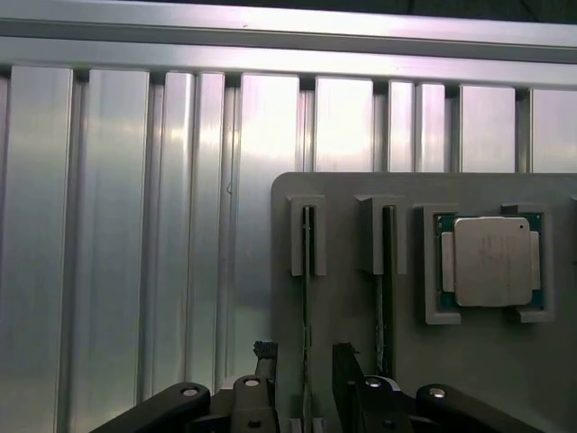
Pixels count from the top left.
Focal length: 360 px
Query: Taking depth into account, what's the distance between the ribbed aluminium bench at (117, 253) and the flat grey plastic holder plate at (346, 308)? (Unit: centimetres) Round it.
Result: 12cm
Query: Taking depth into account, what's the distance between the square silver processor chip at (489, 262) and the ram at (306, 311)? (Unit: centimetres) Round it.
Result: 9cm
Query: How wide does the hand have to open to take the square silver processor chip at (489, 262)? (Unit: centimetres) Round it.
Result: 4cm
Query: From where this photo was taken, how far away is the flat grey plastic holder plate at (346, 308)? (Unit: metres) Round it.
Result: 0.18m
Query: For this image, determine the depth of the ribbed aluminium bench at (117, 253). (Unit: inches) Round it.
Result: 7in
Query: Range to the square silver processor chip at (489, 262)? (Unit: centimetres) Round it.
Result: 17cm
